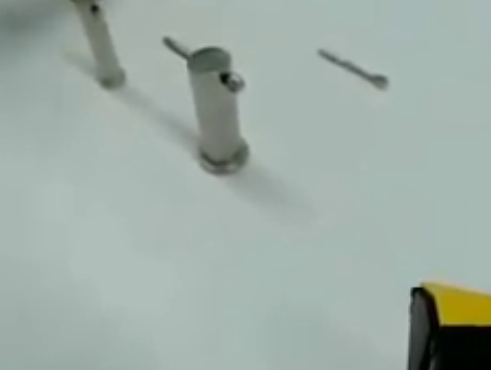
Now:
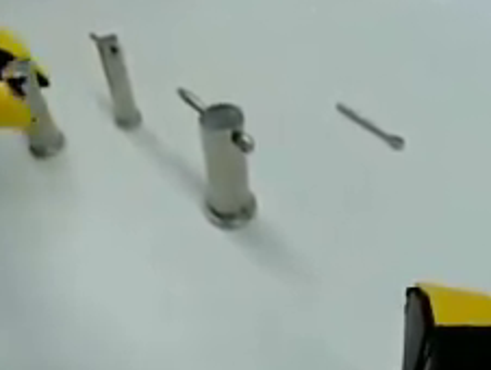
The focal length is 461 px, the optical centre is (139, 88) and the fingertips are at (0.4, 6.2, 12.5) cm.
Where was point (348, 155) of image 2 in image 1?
[334, 96]
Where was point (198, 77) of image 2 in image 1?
[182, 27]
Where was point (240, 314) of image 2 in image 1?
[241, 258]
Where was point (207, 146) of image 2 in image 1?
[196, 92]
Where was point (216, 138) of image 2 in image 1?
[204, 80]
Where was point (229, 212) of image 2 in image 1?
[221, 158]
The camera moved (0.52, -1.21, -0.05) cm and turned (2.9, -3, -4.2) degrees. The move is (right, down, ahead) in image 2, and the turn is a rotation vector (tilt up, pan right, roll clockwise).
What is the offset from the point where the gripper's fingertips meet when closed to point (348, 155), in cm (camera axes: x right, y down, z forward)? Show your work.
Same point in image 1: (334, 96)
Lens distortion: too large to triangulate
Depth by eye ≈ 24.1 cm
Right of the camera ≈ 11.9 cm
Down from the camera ≈ 3.8 cm
Offset = (right, down, depth) − fingertips = (11.9, 3.8, 24.1) − (0.4, 6.2, 12.5) = (11.5, -2.4, 11.6) cm
Would the fingertips close on that exact spot? no
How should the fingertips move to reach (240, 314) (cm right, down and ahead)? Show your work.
Same point in image 1: (241, 258)
Lens distortion: too large to triangulate
Depth by eye ≈ 18.2 cm
Right of the camera ≈ 4.4 cm
Down from the camera ≈ 9.9 cm
Offset = (right, down, depth) − fingertips = (4.4, 9.9, 18.2) − (0.4, 6.2, 12.5) = (4.0, 3.7, 5.7) cm
Would the fingertips close on that exact spot? no
